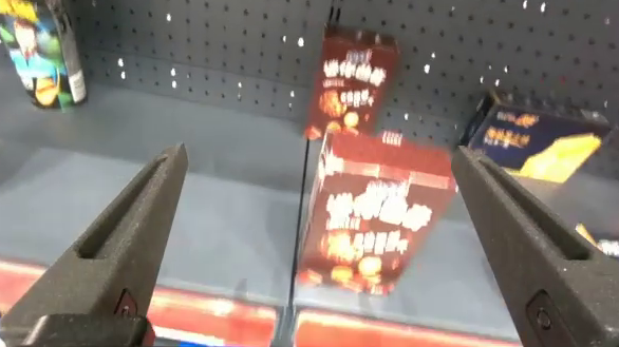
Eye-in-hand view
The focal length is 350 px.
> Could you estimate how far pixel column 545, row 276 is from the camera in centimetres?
approx. 8.2 cm
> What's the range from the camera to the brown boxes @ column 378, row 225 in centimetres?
approx. 26.7 cm
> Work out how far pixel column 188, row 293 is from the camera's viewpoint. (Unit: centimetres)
approx. 30.8 cm
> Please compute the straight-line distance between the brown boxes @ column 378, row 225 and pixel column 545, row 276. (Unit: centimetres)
approx. 18.5 cm
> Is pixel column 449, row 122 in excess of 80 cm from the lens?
no
